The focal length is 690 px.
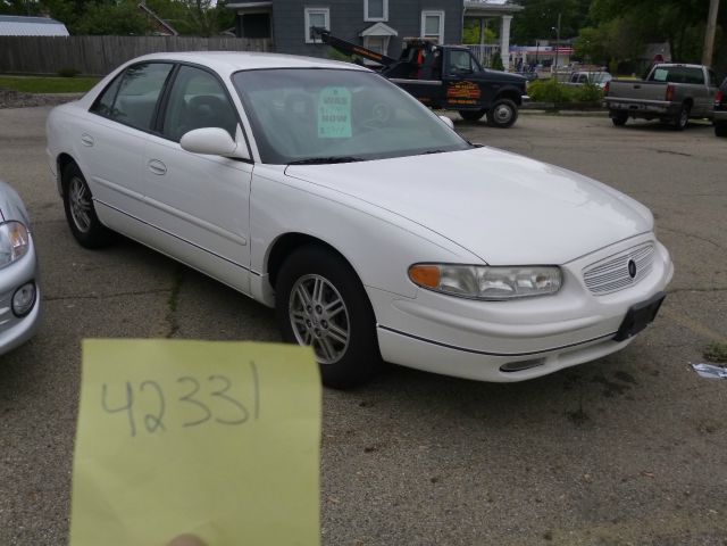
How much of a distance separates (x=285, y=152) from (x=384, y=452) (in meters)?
1.64

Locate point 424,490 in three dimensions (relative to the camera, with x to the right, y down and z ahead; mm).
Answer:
(239, 856, 2707)

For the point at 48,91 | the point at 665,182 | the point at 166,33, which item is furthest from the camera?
the point at 166,33

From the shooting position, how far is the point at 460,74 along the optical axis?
16.6 meters

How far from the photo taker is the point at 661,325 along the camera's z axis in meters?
4.38

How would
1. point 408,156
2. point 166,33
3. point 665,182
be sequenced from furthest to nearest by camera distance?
1. point 166,33
2. point 665,182
3. point 408,156

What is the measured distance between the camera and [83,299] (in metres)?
4.55

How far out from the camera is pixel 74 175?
5.38 metres

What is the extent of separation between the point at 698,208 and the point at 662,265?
491 centimetres

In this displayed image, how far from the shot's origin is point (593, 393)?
3.49m

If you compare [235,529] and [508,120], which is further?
[508,120]

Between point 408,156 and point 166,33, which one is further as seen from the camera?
point 166,33

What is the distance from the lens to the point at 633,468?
2879 millimetres

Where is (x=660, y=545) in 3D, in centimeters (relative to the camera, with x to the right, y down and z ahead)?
(105, 96, 244)

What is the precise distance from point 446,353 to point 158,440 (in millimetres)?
1920

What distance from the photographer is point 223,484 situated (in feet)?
3.65

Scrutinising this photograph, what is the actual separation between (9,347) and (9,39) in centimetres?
3384

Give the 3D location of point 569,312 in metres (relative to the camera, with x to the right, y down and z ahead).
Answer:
(0.87, 0.16, 2.89)

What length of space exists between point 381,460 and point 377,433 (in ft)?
0.65

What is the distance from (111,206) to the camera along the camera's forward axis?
486 centimetres

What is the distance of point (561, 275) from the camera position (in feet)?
9.64

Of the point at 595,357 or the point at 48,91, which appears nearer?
the point at 595,357

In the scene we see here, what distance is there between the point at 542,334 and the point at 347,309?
884 mm
